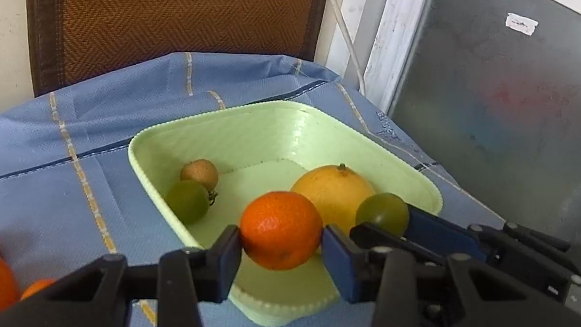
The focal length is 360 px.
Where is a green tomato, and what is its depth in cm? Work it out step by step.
Position in the image: (386, 211)
Opposite edges: (360, 204), (409, 219)
Size in pixels = √((409 - 360)² + (219 - 204)²) = 51 px
Physical size ≈ 2.5 cm
Depth = focal length · physical size / size in pixels = 360 · 2.5 / 51 = 17.6 cm
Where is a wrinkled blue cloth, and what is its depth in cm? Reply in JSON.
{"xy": [7, 172], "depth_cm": 23.6}
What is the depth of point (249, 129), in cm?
29.5
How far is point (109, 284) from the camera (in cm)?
7.5
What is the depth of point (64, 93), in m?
0.299
